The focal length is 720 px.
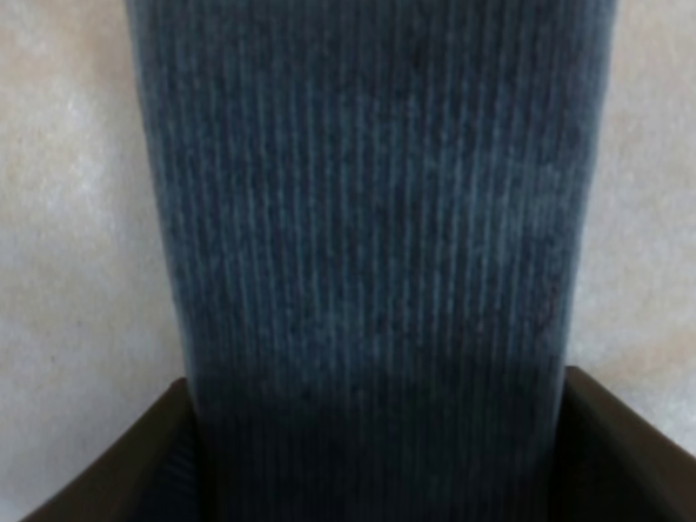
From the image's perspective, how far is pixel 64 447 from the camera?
0.474 feet

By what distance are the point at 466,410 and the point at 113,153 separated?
0.070m

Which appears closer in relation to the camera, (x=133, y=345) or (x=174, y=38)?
(x=174, y=38)

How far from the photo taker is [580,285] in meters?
0.121

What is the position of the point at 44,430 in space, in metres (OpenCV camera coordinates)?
(-0.060, 0.033, 0.143)

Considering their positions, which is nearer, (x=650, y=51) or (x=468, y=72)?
(x=468, y=72)

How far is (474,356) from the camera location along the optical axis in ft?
0.313

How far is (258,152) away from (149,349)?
0.200 ft

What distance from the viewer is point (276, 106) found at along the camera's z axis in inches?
3.35

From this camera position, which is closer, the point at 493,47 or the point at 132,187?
the point at 493,47

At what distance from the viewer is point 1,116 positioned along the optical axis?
119 millimetres

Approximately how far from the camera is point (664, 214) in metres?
0.115

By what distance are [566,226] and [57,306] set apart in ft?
0.300

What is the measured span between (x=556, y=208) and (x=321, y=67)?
33mm

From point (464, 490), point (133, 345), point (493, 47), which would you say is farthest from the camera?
point (133, 345)

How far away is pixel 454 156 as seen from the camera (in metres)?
0.086

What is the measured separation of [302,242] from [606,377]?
0.068 metres

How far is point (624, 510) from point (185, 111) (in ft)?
0.232

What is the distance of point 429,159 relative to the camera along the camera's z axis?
0.086 metres

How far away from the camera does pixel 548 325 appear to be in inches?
3.71

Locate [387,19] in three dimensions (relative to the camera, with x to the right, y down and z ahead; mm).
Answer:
(4, -27, 82)

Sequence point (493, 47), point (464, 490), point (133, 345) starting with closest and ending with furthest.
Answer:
point (493, 47)
point (464, 490)
point (133, 345)

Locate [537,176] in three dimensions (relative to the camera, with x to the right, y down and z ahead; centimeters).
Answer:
(2.3, -1.0, 8.7)
